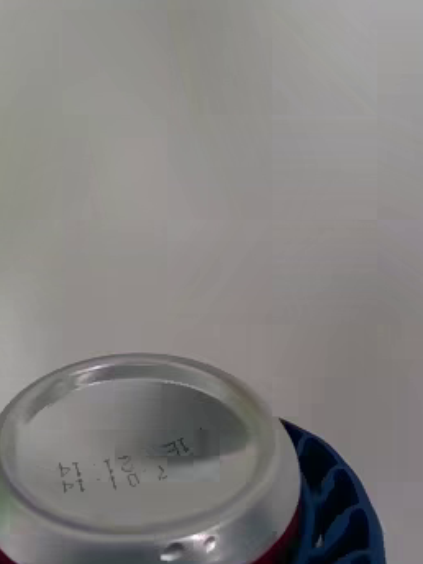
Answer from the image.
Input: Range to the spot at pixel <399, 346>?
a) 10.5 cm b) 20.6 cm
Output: b
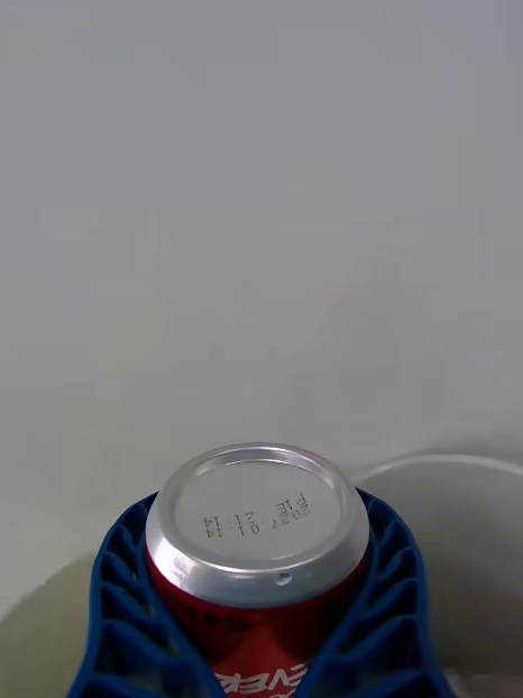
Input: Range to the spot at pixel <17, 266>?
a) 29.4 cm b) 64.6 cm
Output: a
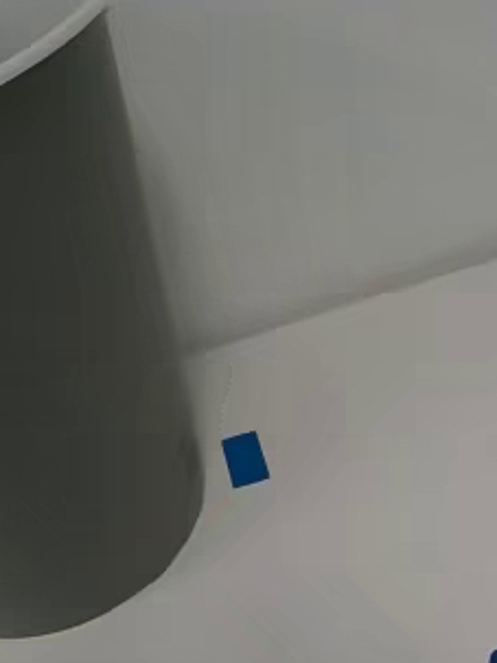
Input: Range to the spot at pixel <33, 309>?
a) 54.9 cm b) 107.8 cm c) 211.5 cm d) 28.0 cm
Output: d
